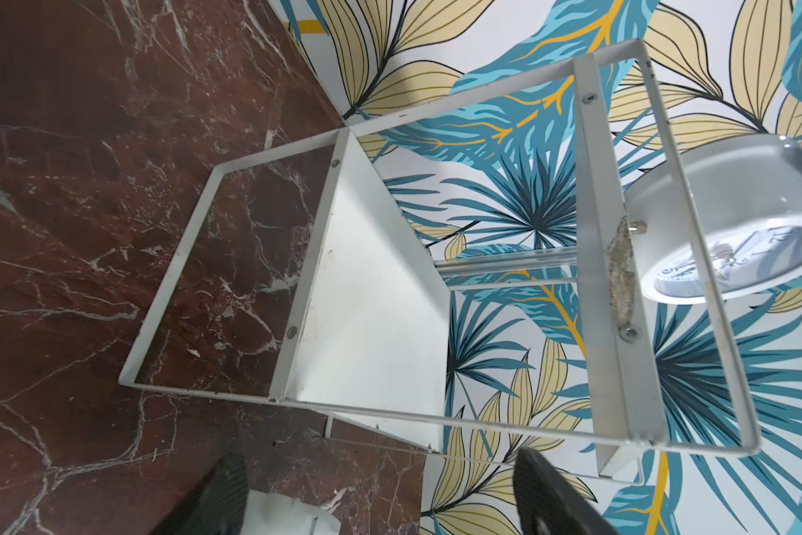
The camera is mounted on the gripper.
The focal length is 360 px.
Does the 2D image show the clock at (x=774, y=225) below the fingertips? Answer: no
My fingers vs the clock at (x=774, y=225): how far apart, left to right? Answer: right 19.7 centimeters
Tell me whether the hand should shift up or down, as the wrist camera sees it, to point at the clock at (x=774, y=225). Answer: up
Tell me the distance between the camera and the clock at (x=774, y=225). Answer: 17.7 centimeters
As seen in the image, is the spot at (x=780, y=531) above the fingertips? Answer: no
